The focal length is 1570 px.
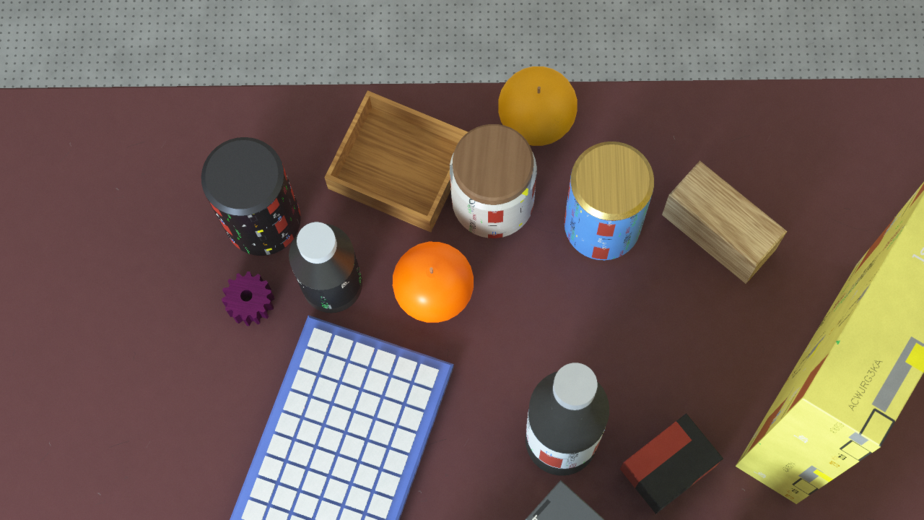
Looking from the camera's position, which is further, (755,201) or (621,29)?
(621,29)

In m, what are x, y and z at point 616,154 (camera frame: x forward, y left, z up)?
(1.244, -0.122, 0.083)

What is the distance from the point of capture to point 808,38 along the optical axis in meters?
2.389

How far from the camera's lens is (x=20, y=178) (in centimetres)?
137.8

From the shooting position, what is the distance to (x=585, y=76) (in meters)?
2.379

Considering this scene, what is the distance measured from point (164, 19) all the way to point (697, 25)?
2.686 ft

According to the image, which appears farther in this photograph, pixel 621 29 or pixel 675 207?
pixel 621 29

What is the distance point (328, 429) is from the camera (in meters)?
1.294

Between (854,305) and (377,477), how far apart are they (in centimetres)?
42.9

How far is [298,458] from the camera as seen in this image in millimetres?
1288

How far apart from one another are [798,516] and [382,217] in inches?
16.96

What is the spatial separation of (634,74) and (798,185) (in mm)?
1039

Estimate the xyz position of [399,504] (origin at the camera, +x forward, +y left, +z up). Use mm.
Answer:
(1279, 51, -199)

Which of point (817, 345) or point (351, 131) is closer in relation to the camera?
point (817, 345)

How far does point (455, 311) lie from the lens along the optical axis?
1298 mm

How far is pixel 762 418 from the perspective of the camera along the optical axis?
4.287ft

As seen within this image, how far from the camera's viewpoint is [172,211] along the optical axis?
136.6 cm

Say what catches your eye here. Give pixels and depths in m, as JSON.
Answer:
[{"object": "tray", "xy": [395, 161], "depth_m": 1.372}, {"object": "gear", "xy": [242, 292], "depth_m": 1.326}]
